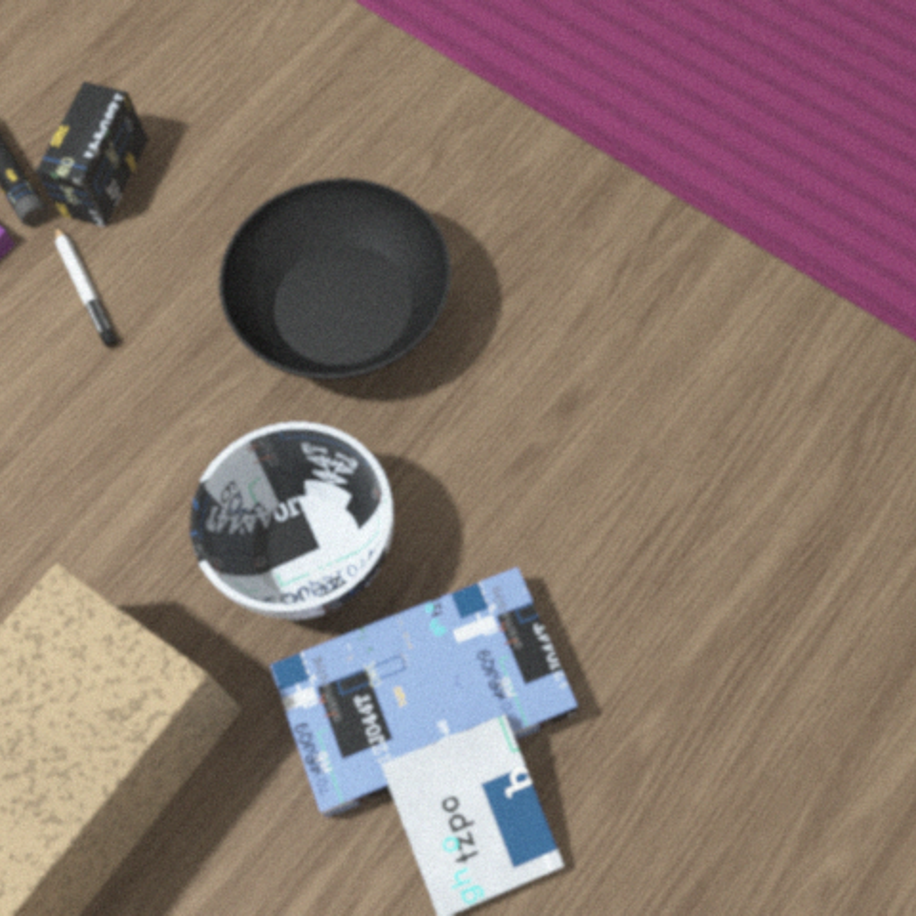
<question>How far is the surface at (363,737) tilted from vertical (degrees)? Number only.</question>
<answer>90</answer>
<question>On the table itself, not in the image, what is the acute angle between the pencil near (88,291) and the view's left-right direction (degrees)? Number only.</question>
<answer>63</answer>
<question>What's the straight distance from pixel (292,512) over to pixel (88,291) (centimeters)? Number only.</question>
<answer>18</answer>
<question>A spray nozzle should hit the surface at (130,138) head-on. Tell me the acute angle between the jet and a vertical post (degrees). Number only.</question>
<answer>90</answer>
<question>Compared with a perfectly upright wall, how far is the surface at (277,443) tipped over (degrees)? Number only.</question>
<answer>7</answer>
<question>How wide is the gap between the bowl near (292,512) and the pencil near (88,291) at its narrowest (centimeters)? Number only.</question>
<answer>12</answer>
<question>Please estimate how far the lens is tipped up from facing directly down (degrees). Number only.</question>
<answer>24</answer>
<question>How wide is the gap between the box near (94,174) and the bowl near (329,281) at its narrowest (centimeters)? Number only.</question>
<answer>9</answer>
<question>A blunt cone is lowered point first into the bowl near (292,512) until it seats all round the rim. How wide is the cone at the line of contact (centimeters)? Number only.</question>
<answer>9</answer>
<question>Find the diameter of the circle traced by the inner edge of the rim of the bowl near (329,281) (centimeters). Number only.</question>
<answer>12</answer>
